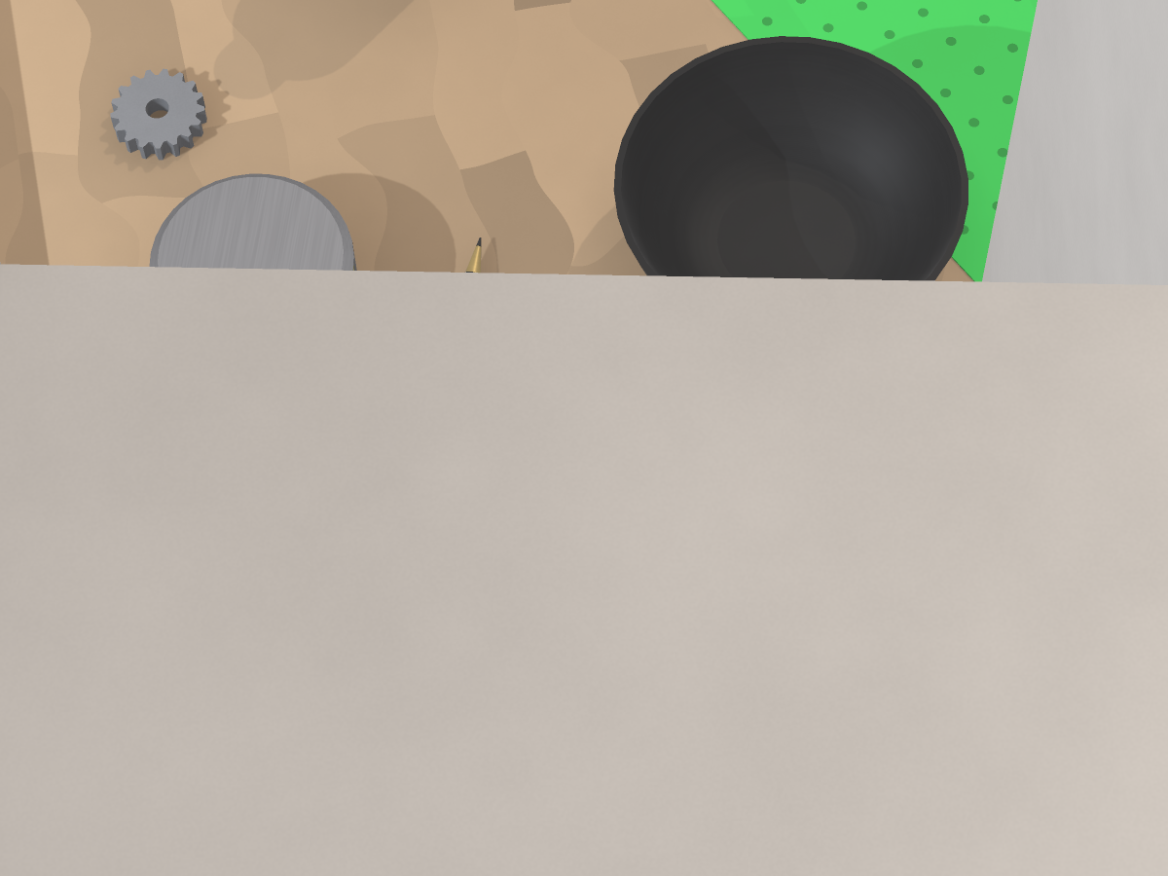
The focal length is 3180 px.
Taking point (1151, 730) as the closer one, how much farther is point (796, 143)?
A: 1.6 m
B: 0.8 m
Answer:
B
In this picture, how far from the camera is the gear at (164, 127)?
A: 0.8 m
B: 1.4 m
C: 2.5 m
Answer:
B
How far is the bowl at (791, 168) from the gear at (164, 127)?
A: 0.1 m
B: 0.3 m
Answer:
B
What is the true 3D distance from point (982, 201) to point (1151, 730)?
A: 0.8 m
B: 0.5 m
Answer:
A
